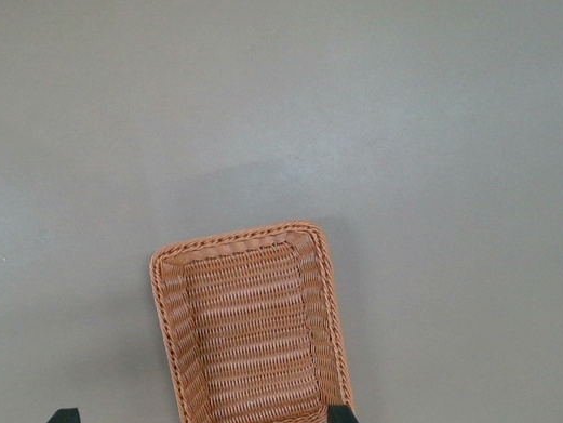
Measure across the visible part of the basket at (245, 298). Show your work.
Actual span ≈ 23.9 cm
Edge pixels: (170, 364), (340, 332)
Span in pixels = √((340 - 170)² + (364 - 332)²) = 173 px
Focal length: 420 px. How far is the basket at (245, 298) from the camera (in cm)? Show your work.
Depth = focal length × actual span / span in pixels = 420 × 23.9 / 173 = 58.0 cm
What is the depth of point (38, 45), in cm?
59.4
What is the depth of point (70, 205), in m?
0.62
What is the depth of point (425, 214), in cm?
60.4
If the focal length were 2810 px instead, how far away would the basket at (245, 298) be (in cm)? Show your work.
Depth = focal length × actual span / span in pixels = 2810 × 23.9 / 173 = 388.2 cm
